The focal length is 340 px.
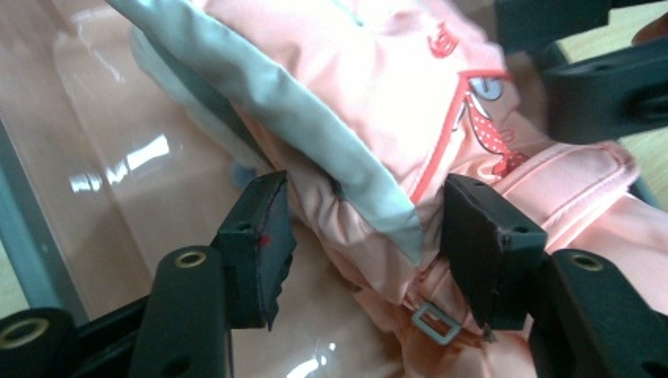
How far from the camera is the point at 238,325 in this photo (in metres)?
0.078

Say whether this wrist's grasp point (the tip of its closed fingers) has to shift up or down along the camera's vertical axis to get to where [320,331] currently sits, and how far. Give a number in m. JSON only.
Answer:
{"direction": "down", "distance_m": 0.061}

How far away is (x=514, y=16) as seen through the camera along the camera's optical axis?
0.139 m

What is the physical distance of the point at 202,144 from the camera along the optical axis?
0.556ft

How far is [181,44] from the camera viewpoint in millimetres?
92

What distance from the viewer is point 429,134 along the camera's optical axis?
11.0 cm

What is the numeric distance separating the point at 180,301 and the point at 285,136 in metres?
0.051

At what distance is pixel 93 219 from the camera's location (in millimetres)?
144

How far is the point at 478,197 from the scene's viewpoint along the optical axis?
0.276 ft

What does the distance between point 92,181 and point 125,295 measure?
51mm

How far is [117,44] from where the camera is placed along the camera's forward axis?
0.548ft

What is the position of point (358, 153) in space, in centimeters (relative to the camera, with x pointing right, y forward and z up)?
(0.6, 8.6, 0.9)

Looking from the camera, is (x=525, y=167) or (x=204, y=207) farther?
(x=204, y=207)

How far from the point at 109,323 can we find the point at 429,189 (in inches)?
3.14

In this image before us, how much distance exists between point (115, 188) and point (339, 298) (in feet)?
0.381

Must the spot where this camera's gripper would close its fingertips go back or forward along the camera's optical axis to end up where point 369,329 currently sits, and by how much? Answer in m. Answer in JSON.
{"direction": "forward", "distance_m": 0.060}

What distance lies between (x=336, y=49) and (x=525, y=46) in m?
0.087

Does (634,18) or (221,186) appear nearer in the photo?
(221,186)

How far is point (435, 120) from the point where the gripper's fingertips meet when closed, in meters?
0.039

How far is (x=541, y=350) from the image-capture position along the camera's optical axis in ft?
0.222

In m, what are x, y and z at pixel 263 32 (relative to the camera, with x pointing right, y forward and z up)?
(-0.021, 0.101, 0.047)

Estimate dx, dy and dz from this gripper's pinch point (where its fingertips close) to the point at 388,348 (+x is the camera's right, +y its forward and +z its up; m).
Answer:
(0.018, 0.062, -0.074)

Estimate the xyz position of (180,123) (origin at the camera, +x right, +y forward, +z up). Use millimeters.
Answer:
(-76, 168, 33)

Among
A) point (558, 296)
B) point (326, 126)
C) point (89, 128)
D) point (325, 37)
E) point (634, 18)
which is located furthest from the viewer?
point (634, 18)

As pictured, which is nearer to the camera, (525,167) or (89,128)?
(525,167)

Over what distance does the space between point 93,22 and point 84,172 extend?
7.6 cm

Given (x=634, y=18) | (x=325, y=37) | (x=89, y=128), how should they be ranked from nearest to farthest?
(x=325, y=37)
(x=89, y=128)
(x=634, y=18)
